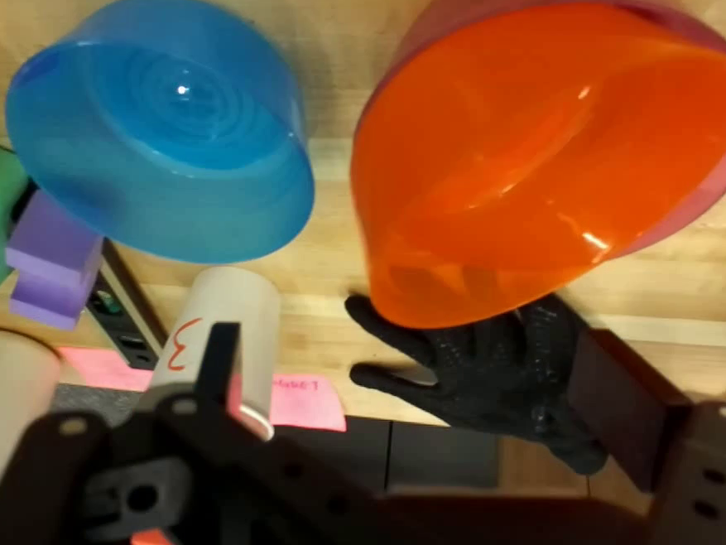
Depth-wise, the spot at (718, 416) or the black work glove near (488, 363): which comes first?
spot at (718, 416)
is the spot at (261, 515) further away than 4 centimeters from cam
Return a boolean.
True
